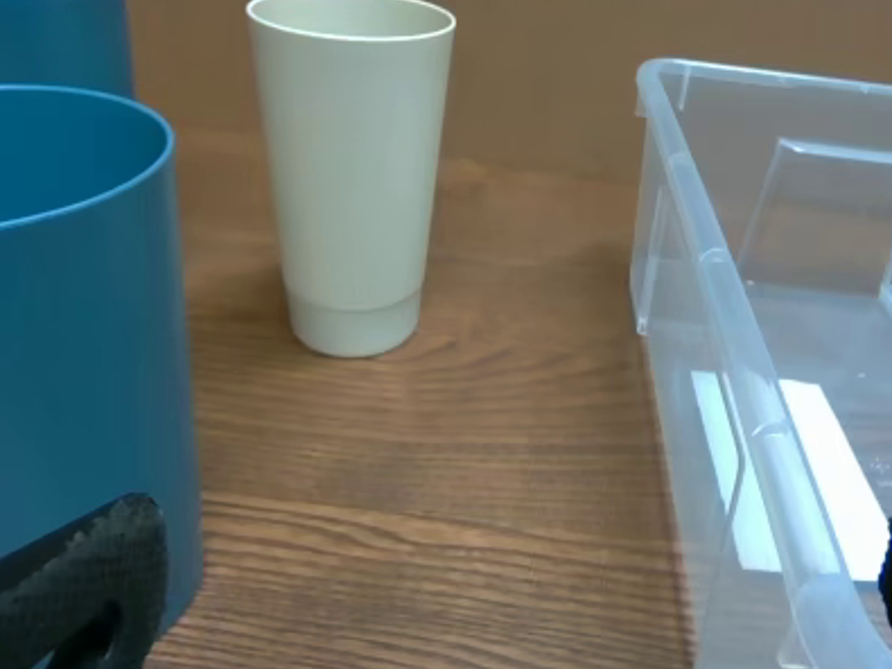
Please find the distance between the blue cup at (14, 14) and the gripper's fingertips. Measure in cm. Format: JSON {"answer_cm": 31.5}
